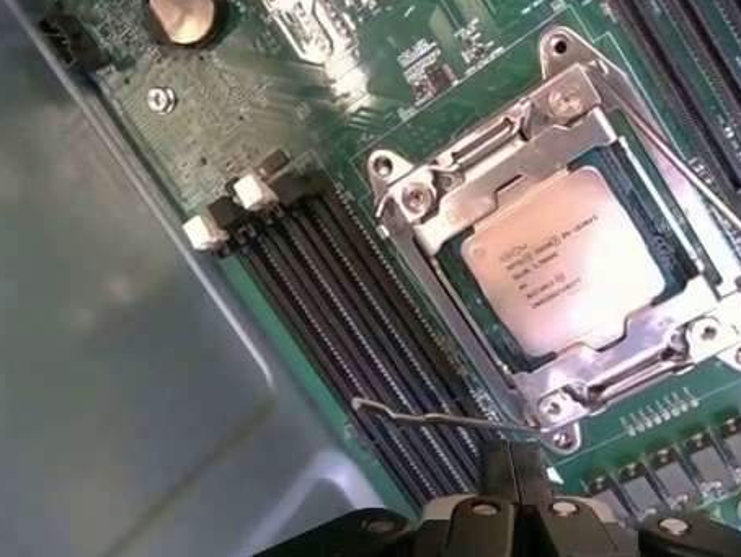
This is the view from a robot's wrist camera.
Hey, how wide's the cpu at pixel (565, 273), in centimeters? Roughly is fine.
About 4cm
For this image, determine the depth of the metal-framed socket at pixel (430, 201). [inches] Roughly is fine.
About 7in
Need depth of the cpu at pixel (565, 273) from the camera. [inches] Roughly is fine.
About 7in
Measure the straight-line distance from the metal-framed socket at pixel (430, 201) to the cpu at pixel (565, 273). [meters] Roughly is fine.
About 0.04m
